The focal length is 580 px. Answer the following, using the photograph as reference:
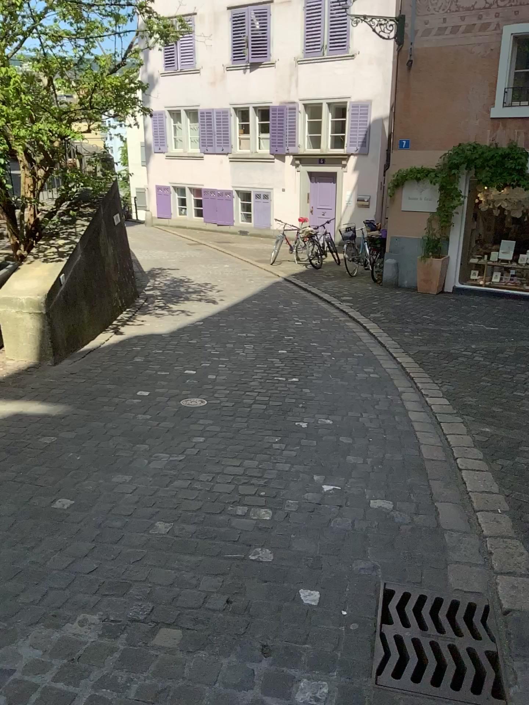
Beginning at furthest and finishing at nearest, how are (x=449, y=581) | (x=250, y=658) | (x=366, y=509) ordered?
(x=366, y=509) → (x=449, y=581) → (x=250, y=658)

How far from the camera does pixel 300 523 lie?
256 cm

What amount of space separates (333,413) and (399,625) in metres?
2.18

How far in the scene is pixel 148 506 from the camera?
2.68 metres

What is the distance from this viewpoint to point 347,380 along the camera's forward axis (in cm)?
497

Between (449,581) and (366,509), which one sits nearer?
(449,581)

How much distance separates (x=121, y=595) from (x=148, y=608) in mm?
134

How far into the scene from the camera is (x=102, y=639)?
1.84m

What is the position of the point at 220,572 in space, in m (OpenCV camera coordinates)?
(-0.17, 0.84, 2.20)

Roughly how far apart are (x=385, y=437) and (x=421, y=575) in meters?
1.47

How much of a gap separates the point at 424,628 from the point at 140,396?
2841 millimetres

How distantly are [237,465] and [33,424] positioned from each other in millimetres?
1422

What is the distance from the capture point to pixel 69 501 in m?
2.72

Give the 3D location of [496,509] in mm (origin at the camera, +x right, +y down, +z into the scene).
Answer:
(1045, 722, 2652)

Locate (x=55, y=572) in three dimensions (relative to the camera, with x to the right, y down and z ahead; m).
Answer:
(-0.79, 0.83, 2.19)

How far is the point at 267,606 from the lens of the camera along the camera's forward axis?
2021 millimetres

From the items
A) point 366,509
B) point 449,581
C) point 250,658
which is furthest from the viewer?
point 366,509

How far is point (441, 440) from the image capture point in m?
3.59

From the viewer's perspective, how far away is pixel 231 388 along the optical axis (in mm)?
4605

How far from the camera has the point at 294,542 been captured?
2.41 meters

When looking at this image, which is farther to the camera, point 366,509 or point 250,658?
point 366,509

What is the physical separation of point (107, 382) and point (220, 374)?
94 cm
